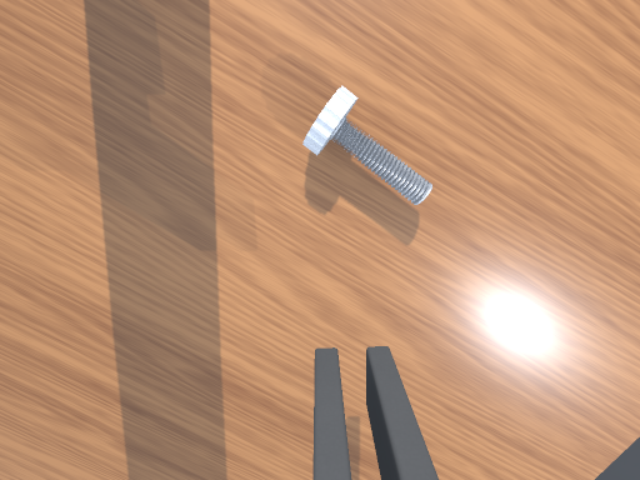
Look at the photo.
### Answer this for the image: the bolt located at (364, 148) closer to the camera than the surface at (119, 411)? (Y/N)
Y

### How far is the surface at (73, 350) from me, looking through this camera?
18.7 cm

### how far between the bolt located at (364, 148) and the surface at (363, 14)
5.9 cm

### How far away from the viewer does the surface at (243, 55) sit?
14.6 cm

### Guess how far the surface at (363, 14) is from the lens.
14.0 cm

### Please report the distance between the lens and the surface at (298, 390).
18.9 cm

